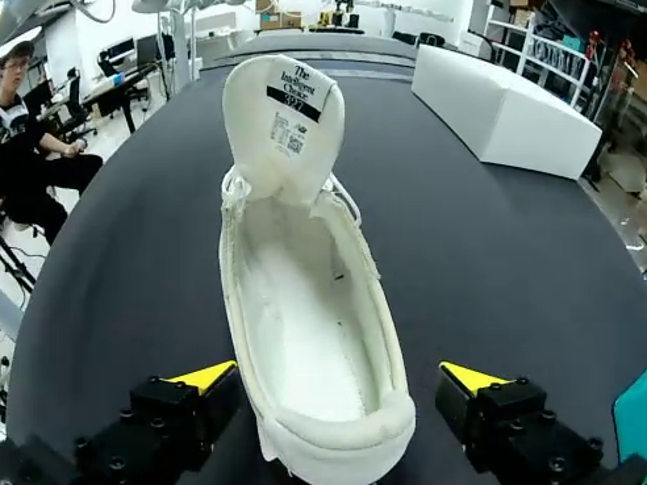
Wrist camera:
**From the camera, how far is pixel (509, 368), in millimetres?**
About 174 mm.

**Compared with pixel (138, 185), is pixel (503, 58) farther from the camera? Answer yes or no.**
Yes.

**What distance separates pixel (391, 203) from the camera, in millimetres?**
About 304 mm.

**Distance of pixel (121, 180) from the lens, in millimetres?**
About 350 mm.

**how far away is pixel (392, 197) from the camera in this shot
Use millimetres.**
About 311 mm.

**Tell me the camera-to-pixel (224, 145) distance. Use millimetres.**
About 398 mm.

